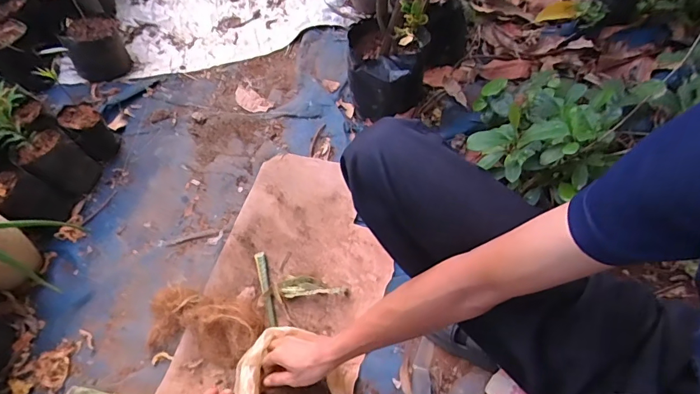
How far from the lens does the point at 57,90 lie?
1.259m

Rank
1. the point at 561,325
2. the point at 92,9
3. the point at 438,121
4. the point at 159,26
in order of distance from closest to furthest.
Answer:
the point at 561,325
the point at 438,121
the point at 92,9
the point at 159,26

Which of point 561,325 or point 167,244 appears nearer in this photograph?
point 561,325

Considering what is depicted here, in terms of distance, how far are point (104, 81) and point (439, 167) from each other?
1.218 meters

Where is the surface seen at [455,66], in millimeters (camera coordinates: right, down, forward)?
(296, -366, 1202)

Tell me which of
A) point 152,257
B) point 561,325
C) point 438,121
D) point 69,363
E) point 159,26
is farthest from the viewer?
point 159,26

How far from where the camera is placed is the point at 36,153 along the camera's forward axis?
0.998 metres

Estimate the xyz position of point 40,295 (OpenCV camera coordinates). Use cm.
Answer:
(-67.7, 21.5, 93.8)

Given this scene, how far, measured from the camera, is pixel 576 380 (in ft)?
1.510

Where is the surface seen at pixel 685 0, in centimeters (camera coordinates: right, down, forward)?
(85.4, -50.0, 109.4)

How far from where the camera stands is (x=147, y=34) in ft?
4.844

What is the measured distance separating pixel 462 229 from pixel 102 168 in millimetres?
1000

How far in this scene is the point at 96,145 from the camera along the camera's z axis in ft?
3.580

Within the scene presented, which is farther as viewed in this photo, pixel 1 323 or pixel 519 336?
pixel 1 323

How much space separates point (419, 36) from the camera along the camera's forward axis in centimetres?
103.8

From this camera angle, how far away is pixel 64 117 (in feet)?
3.441

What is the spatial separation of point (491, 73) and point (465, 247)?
0.843m

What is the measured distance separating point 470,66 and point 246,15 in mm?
817

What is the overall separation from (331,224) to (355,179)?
510mm

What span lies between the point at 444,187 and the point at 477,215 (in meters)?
0.048

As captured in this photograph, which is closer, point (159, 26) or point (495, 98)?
point (495, 98)

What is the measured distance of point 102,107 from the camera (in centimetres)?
124.7

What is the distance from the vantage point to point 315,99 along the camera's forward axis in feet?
3.806
